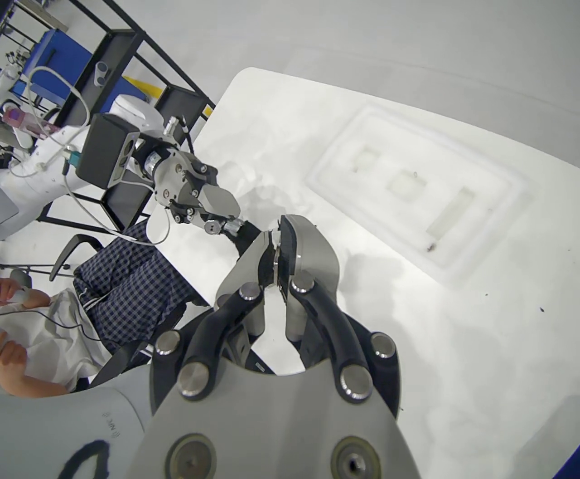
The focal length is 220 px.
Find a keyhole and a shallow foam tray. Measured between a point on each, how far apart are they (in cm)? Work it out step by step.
Keyhole: pixel (212, 227), depth ~ 27.1 cm
Shallow foam tray: pixel (453, 254), depth ~ 33.4 cm
Offset in the image plane ~ 36.8 cm
Depth offset = 33.4 - 27.1 = 6.3 cm
Total distance = sqrt(offset in the image plane**2 + depth offset**2) = sqrt(36.8**2 + 6.3**2) = 37.3 cm
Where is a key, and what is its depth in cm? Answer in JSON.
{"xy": [277, 254], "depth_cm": 12.1}
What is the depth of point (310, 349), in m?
0.082
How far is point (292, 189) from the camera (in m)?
0.500
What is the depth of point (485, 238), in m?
0.330
